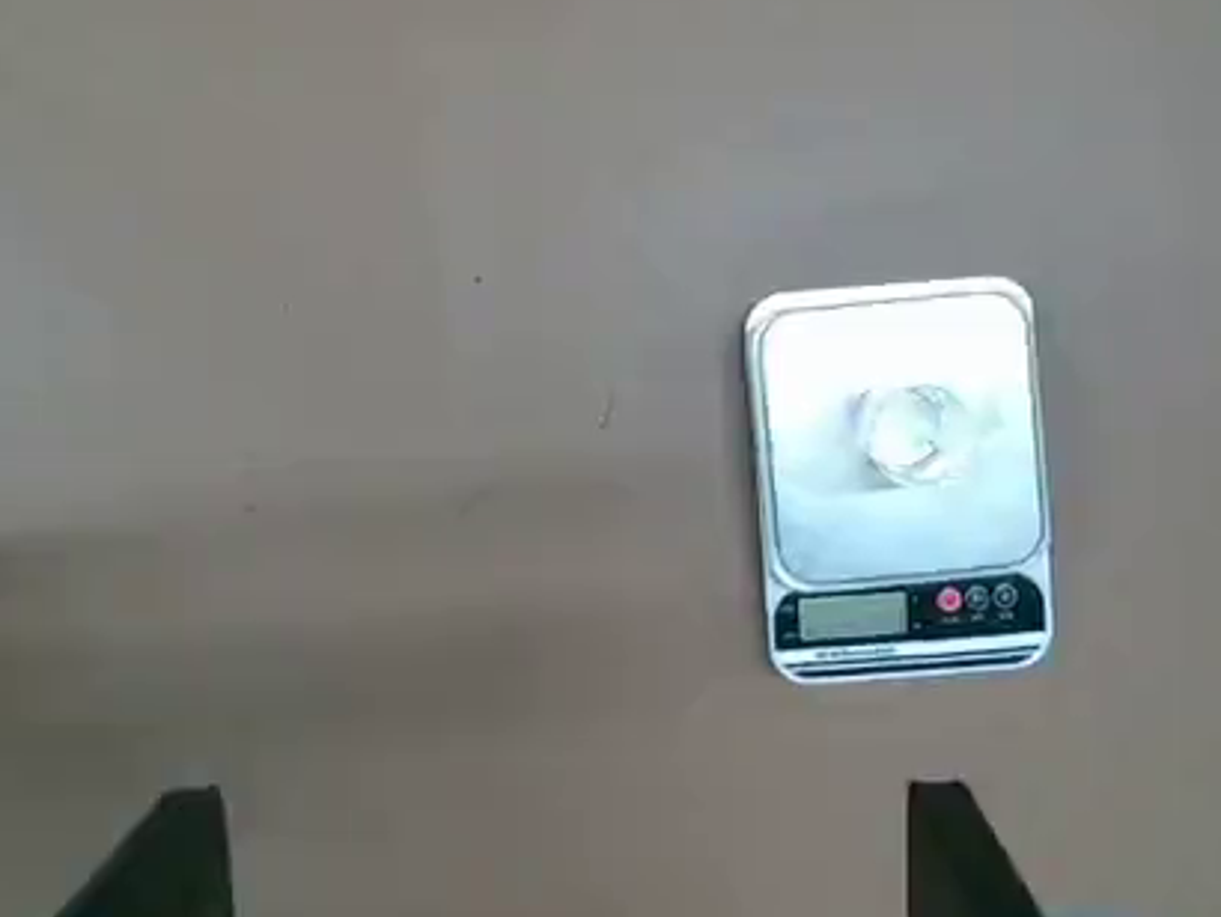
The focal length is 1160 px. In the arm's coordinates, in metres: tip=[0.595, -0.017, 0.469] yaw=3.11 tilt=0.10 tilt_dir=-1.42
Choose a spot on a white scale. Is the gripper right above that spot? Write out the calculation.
White scale: pixel (891, 394)
Where the gripper would land: (644, 472)
Offset right in the image: about 0.125 m
Offset up in the image: about 0.041 m
Image right, in the arm's axes = (cos(yaw), sin(yaw)) = (cos(3.11), sin(3.11)) = (-1.000, 0.032)
Image up, in the arm's axes = (-sin(yaw), cos(yaw)) = (-0.032, -1.000)
Move = offset right * image right + offset up * image up = 0.125 * (-1.000, 0.032) + 0.041 * (-0.032, -1.000) = (-0.126, -0.037) m
Target = tip + move = (0.595, -0.017) + (-0.126, -0.037) = (0.469, -0.054) m
Length of the move = sqrt((-0.126)^2 + (-0.037)^2) = 0.131 m
Lined up (within 0.02 m)? 0.131 >= 0.02, so no
